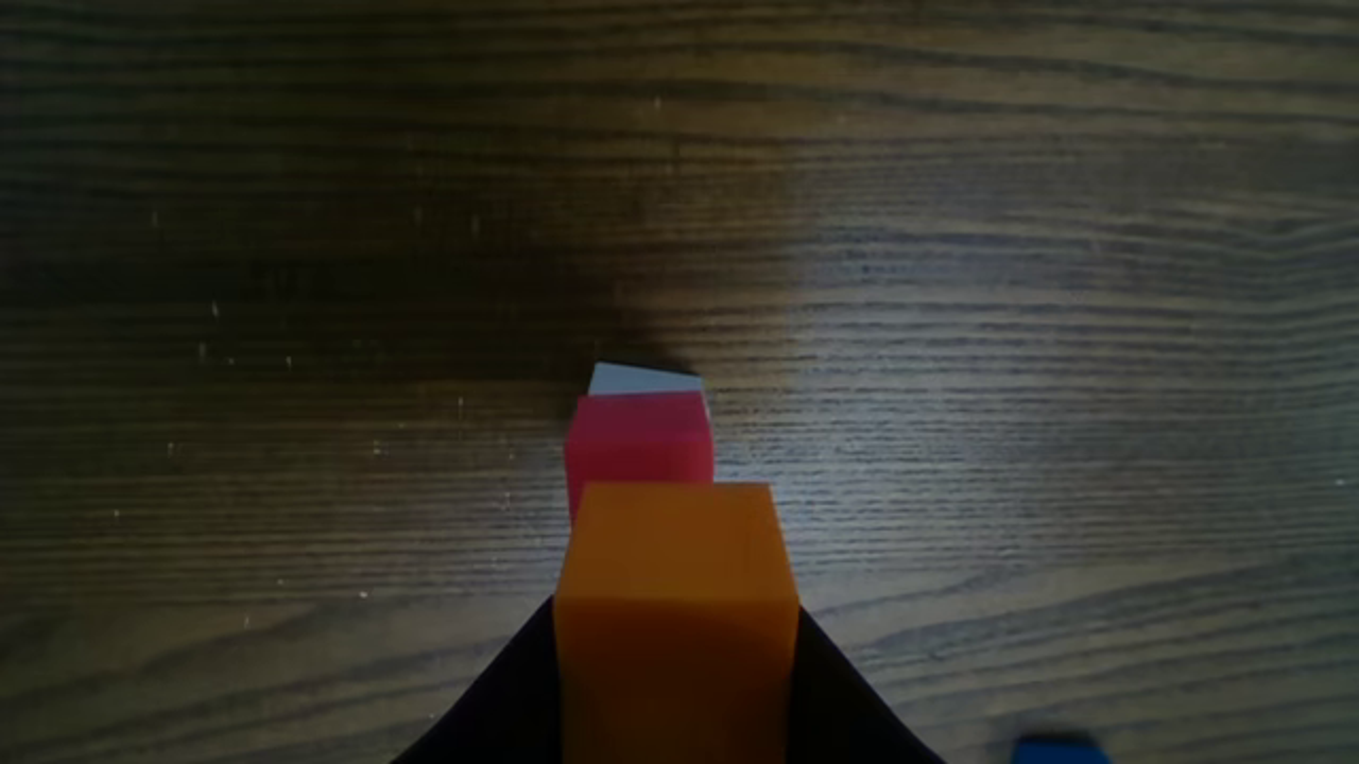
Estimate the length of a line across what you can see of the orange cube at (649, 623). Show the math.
Actual size: about 2.7 cm
Endpoints: (555, 623), (797, 623)
Size in the image = 797 - 555 = 242 px
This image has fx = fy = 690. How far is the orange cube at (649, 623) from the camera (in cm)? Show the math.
Distance = focal length * actual size / size in the image = 690 * 2.7 / 242 = 7.7 cm
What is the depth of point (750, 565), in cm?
8.2
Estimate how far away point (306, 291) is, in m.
0.16
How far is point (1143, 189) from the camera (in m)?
0.16
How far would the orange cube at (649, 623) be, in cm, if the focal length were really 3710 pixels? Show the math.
Distance = focal length * actual size / size in the image = 3710 * 2.7 / 242 = 41.4 cm
